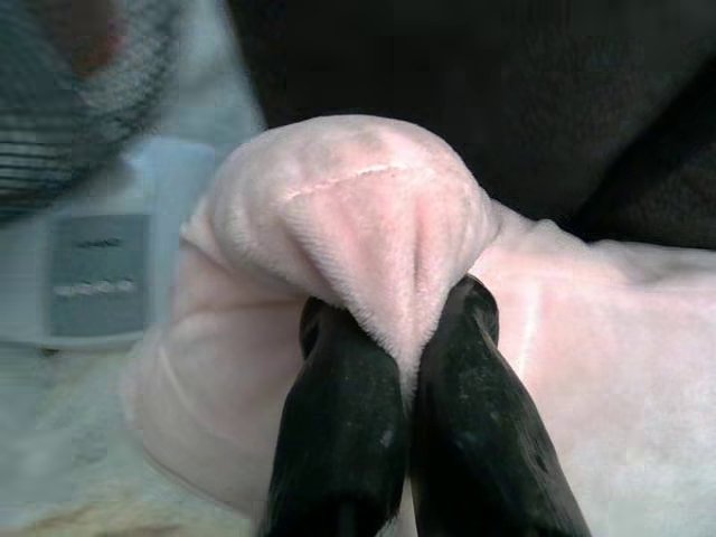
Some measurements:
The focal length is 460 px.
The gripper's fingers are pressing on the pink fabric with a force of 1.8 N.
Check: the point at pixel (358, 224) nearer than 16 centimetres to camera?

Yes.

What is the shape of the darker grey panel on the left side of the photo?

Roughly rectangular

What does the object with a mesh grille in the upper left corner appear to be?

It appears to be an electric fan.

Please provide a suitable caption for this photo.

Two black gripper fingers pinch a fold of soft pink fabric.

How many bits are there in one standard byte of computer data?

Eight bits

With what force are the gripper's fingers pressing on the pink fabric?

The gripper's fingers are pressing on the pink fabric with a force of 1.8 N.

